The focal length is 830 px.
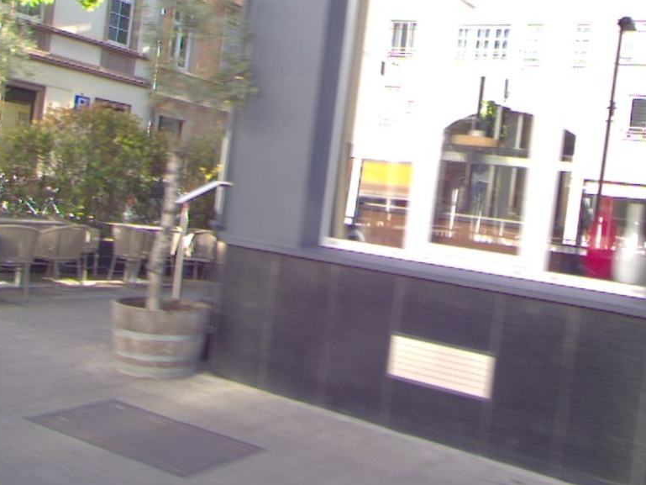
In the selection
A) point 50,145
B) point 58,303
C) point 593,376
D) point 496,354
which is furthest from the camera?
point 50,145

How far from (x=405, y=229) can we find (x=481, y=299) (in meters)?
0.98

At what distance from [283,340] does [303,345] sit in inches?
7.9

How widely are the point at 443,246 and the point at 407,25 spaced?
223 centimetres

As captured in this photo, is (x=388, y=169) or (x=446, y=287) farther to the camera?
(x=388, y=169)

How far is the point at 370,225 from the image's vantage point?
587 centimetres

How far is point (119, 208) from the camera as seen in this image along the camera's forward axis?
12.5 m

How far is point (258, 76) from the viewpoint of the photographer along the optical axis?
6031mm

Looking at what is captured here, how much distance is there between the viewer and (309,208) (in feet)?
19.1

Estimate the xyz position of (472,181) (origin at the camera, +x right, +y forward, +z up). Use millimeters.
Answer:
(2577, 13997, 1017)

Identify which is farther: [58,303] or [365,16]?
[58,303]

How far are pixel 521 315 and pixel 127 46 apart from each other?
23893 mm

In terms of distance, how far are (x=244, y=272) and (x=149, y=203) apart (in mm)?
7415

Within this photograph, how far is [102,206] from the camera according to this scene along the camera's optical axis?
12.8 meters

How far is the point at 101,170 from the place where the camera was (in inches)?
461

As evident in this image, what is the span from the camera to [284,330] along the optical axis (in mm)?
5791

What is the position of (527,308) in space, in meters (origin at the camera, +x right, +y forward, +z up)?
(1.18, 4.72, -0.36)

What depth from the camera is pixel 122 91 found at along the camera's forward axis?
26.5m

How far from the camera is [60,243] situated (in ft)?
31.0

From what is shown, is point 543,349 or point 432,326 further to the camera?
point 432,326

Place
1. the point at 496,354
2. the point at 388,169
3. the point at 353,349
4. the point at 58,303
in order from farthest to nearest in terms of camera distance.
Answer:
the point at 58,303 → the point at 388,169 → the point at 353,349 → the point at 496,354

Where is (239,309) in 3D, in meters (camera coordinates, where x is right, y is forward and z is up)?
(-0.58, 6.01, -0.46)

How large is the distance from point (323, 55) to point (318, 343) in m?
1.91
